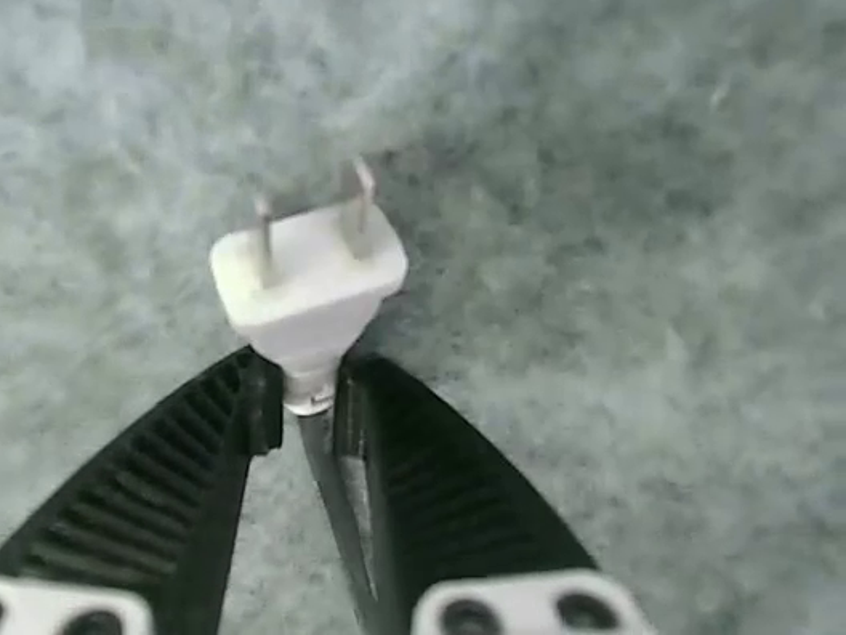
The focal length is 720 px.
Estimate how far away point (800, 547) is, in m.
0.14
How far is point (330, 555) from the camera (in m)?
0.15
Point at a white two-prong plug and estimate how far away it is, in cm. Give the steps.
Location: (310, 275)
Edges: (236, 330), (406, 254)
Size in the image = √((406 − 236)² + (330 − 254)²) = 186 px
Actual size ≈ 2.4 cm
Distance from the camera = focal length × actual size ÷ size in the image = 720 × 2.4 ÷ 186 = 9.3 cm
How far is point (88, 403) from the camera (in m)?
0.13
